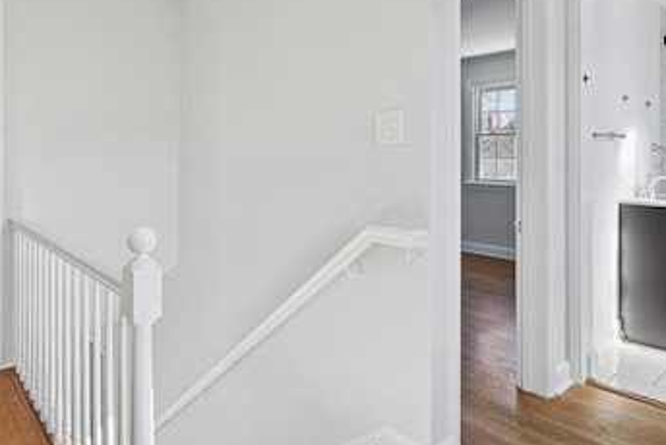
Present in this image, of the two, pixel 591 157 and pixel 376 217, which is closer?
pixel 376 217

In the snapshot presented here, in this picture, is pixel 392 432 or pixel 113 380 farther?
pixel 392 432

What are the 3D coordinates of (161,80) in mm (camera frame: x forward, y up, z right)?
(3165, 967, -1167)

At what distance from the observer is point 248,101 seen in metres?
2.67

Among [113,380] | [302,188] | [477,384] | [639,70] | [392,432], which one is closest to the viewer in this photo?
[113,380]

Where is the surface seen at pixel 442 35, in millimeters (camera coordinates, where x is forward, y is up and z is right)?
(1820, 696, 393)

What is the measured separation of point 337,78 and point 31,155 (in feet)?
6.11

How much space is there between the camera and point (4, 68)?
249 centimetres

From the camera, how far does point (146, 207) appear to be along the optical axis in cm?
322

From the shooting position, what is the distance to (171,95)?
3.23 meters

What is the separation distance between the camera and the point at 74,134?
2.83m

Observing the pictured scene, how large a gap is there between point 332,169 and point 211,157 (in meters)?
1.11

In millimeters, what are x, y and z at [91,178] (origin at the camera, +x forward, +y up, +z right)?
(2957, 277, -1515)

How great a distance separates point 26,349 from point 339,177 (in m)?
1.77

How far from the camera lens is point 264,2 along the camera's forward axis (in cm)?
250

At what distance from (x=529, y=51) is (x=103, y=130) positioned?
2465 mm

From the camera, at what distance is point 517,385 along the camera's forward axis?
2772 mm

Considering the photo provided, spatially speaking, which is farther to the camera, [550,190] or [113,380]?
[550,190]

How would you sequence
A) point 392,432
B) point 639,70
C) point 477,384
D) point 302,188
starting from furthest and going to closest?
point 639,70 → point 477,384 → point 302,188 → point 392,432

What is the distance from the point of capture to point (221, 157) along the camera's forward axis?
2.94 metres

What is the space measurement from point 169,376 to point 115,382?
1.93 meters

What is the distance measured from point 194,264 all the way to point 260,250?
2.59 feet

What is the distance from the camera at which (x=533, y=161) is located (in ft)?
8.38
